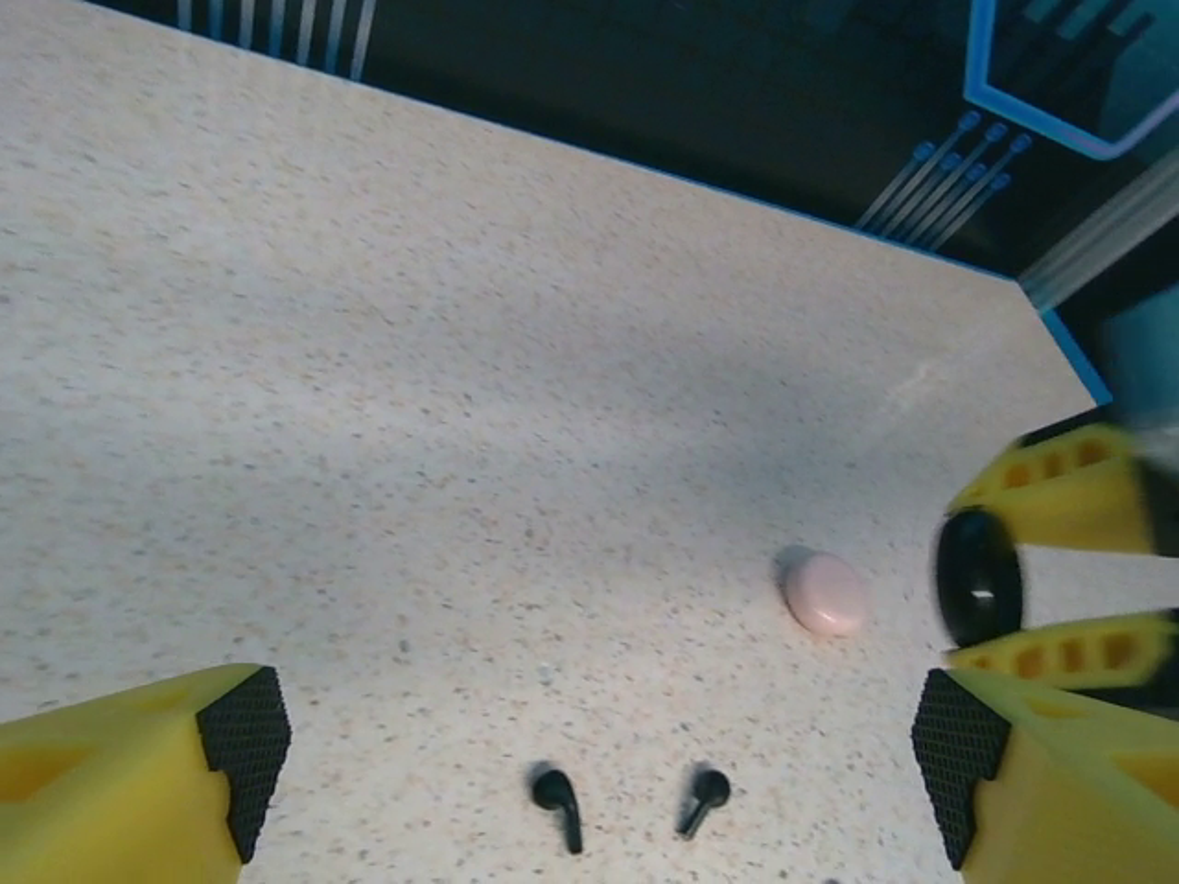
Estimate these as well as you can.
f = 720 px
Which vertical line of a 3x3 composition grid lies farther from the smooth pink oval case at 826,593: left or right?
left
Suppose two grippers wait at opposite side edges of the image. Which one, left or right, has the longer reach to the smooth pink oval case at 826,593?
left
